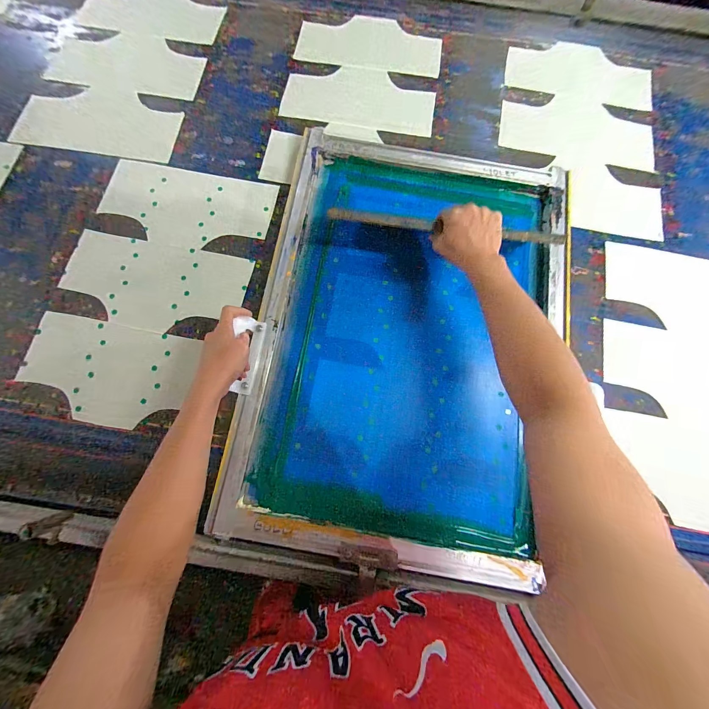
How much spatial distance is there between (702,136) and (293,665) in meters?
1.17

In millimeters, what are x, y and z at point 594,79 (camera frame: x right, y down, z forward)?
(542, -620, 701)

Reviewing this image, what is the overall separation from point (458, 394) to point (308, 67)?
796mm

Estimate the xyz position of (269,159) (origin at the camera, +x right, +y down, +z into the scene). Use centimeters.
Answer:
(-17.6, -40.4, 64.5)

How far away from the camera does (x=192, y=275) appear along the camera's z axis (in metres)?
0.58

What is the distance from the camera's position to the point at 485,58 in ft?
2.41

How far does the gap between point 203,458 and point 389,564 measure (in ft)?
0.97

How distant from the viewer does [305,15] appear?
29.41 inches

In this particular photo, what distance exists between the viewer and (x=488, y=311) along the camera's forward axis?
0.44 m

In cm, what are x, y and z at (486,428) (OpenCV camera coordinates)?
(21.9, 12.2, 51.5)

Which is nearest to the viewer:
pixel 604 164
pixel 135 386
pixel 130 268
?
pixel 135 386

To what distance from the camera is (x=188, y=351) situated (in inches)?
21.49

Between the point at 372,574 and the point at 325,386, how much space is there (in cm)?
28.4

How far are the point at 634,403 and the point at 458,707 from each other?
0.56m

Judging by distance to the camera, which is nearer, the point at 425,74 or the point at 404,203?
the point at 404,203

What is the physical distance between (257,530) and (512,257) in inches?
25.49

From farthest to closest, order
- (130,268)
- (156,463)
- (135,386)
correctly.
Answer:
(130,268), (135,386), (156,463)

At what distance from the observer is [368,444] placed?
0.51m

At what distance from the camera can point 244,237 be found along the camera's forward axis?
598mm

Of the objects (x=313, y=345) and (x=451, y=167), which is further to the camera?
(x=451, y=167)

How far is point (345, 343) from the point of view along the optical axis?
55.2cm

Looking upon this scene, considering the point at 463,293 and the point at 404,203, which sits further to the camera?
the point at 404,203

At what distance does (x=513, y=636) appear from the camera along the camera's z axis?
20.4cm
